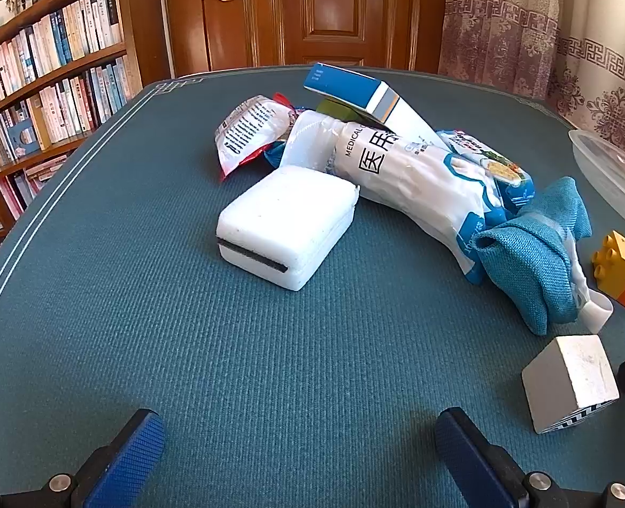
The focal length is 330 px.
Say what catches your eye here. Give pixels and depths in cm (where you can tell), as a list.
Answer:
- white plastic packet (416,181): 15.8 cm
- blue-and-white carton (363,92): 16.2 cm
- white sponge (288,223): 13.9 cm
- bookshelf (16,100)
- red-edged snack bag (248,127): 20.0 cm

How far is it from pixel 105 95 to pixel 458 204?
1.042m

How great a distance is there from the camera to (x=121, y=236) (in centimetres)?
17.9

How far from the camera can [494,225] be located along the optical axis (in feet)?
0.484

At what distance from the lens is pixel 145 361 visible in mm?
119

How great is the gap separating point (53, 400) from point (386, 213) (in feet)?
0.661

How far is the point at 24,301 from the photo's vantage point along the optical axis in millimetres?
143

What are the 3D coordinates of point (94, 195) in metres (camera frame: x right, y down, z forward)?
(-0.170, -0.054, 0.219)

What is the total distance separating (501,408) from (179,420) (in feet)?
0.414

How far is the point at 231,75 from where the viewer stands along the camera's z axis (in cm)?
46.4

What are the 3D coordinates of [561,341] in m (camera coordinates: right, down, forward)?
(0.094, 0.028, 0.095)

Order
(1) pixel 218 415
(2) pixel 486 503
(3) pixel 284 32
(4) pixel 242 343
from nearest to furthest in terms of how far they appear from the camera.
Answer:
1. (2) pixel 486 503
2. (1) pixel 218 415
3. (4) pixel 242 343
4. (3) pixel 284 32

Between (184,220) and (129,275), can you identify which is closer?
(129,275)

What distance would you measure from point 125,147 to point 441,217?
29.3 cm

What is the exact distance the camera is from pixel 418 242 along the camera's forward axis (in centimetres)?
17.4

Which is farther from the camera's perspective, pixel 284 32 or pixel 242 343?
pixel 284 32

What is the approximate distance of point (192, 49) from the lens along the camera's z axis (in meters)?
0.856

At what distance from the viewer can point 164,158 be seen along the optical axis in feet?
0.833
